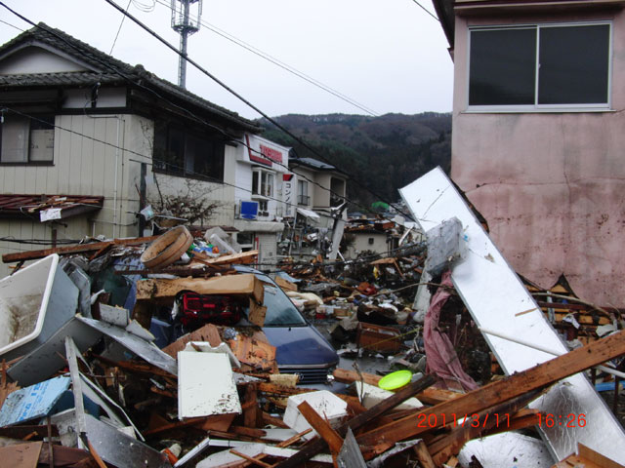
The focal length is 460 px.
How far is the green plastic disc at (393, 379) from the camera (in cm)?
417.2
